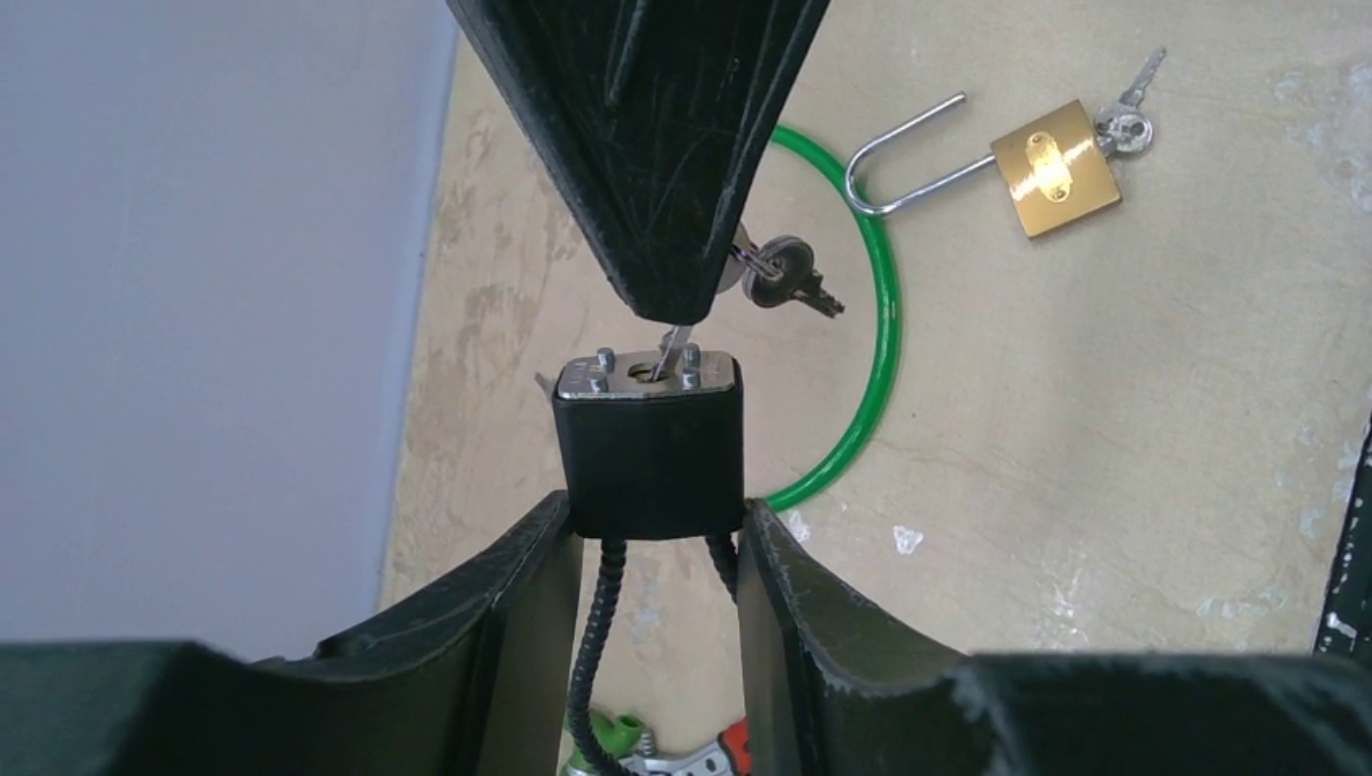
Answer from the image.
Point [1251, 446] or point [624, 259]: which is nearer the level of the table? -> point [1251, 446]
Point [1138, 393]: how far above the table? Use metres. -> 0.000
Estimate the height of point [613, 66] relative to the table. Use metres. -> 0.330
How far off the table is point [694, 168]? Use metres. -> 0.316
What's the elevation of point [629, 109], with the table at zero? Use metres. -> 0.326
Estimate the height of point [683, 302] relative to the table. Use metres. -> 0.308
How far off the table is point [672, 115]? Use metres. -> 0.321
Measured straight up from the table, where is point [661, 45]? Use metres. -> 0.326
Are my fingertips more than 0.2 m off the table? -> Yes.
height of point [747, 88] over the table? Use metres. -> 0.314
